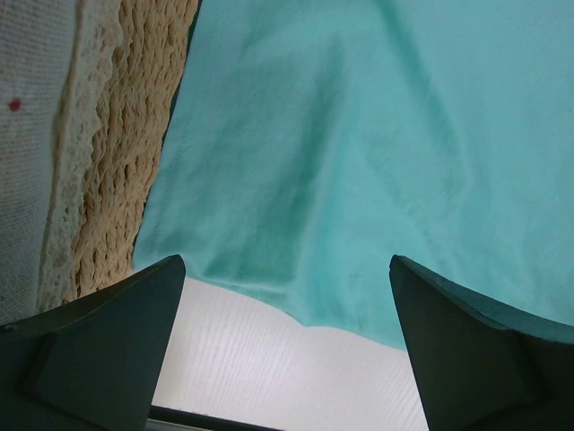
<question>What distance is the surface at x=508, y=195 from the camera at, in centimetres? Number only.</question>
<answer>25.1</answer>
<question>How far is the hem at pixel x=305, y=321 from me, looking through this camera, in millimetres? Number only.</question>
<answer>278</answer>
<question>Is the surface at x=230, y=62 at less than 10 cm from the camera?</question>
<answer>No</answer>
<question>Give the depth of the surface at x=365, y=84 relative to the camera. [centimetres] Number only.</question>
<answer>21.7</answer>
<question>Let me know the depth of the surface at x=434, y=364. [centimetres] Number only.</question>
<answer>10.2</answer>
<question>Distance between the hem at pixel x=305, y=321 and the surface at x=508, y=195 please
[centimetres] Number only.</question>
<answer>18.1</answer>
